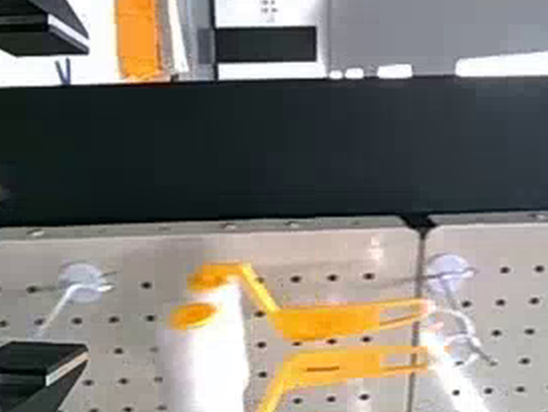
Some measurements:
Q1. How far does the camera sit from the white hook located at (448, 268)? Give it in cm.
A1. 34.4 centimeters

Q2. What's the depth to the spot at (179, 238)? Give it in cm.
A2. 33.6 centimeters

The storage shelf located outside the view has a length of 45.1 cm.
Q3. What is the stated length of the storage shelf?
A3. The stated length of the storage shelf is 45.1 cm.

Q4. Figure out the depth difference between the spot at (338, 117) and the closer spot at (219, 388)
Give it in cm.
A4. 11.1 centimeters

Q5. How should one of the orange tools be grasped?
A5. Grip it securely by its slotted handle.

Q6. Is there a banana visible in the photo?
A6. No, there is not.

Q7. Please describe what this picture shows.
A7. The picture shows orange tools with slotted handles in front of a pale perforated panel with hooks, below a wide black horizontal band, with dark gripper fingers at the left edge.

